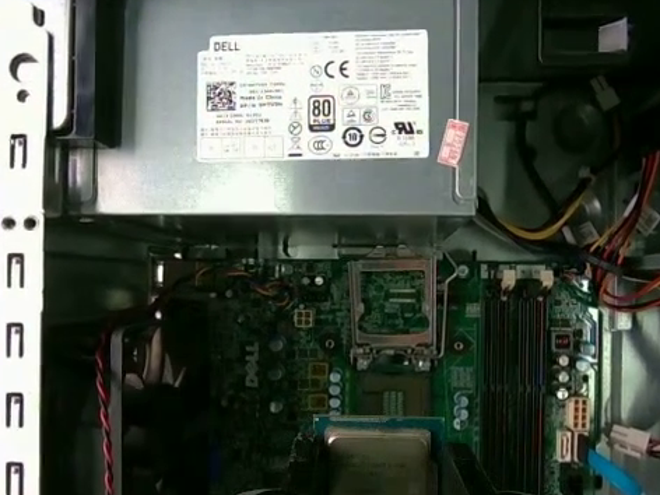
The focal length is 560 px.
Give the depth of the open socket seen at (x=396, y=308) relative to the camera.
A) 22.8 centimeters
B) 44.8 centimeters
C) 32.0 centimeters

C) 32.0 centimeters

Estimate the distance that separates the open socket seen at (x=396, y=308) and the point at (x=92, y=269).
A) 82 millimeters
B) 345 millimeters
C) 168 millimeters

C) 168 millimeters

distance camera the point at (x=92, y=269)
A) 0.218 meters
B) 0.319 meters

A) 0.218 meters

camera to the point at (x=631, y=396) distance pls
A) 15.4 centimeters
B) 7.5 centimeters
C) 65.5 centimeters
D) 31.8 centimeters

D) 31.8 centimeters

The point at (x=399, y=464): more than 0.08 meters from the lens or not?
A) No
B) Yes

B) Yes

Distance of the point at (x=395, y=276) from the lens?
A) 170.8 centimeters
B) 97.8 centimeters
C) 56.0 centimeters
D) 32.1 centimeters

D) 32.1 centimeters

